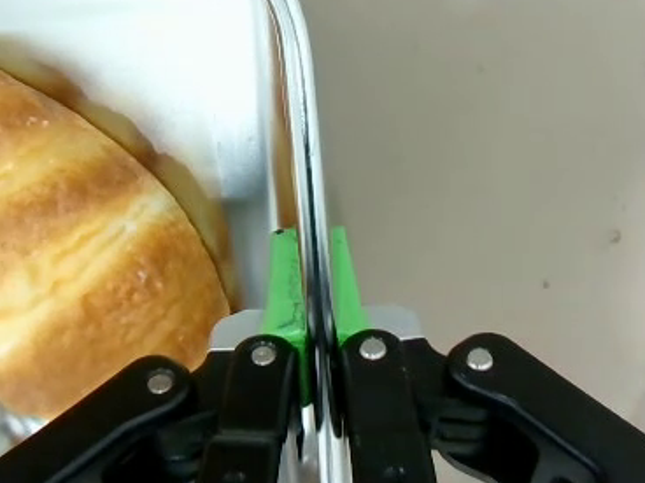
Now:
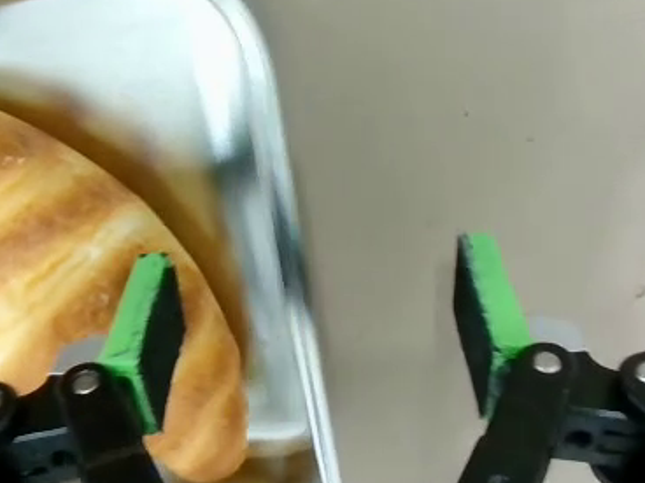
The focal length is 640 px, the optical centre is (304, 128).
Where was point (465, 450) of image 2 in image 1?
hidden
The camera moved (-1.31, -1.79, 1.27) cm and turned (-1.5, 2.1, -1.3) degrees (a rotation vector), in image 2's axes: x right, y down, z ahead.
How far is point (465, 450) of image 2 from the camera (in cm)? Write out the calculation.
In image 1: hidden, so can't triangulate
Estimated depth ~ 20.4 cm
